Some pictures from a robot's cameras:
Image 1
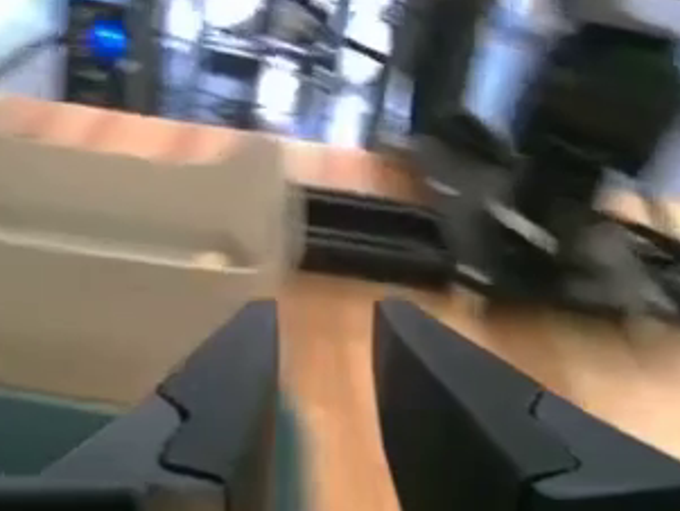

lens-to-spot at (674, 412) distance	15.4 inches
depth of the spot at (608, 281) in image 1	17.5 inches
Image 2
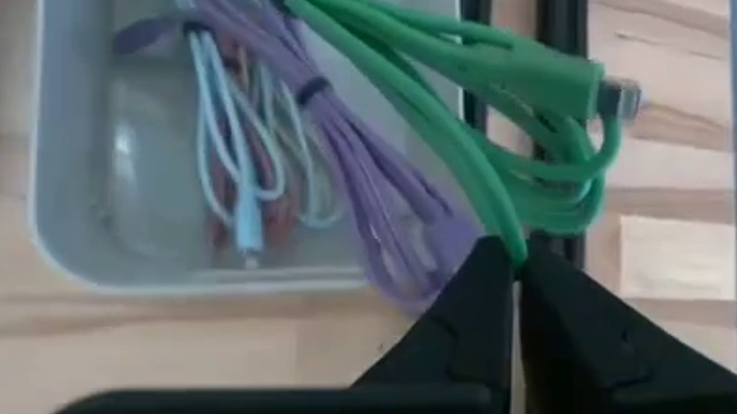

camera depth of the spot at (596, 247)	12.1 inches
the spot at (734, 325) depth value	12.8 inches
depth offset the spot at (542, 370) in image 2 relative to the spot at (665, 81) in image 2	-9.6 inches
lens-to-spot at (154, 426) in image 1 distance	2.7 inches
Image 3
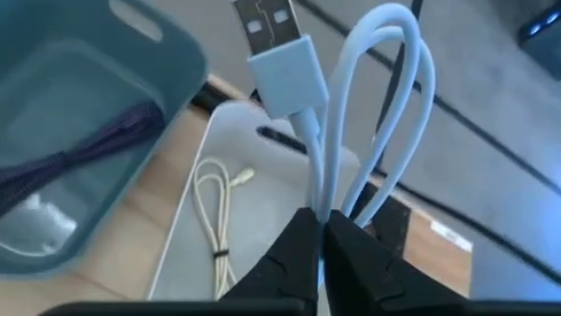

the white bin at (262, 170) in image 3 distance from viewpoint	13.5 inches
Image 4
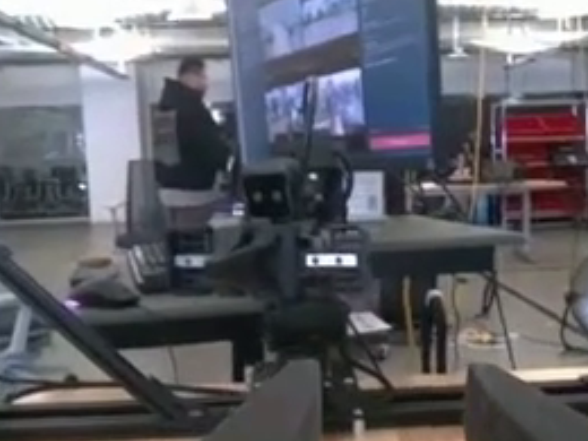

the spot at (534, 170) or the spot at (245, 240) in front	the spot at (245, 240)
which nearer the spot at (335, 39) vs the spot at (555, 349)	the spot at (335, 39)
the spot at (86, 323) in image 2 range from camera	9.9 inches
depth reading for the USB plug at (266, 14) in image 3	3.6 inches
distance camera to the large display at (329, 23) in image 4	47.2 inches
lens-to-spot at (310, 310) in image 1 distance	15.7 inches
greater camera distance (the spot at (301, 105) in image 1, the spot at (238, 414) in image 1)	the spot at (301, 105) in image 1
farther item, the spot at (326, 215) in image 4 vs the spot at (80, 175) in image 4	the spot at (80, 175) in image 4
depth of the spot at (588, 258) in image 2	12.0 inches
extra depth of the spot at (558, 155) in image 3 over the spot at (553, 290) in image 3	21.8 inches
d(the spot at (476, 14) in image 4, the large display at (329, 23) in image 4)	160.3 inches
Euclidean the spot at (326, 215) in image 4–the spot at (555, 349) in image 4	132.2 inches
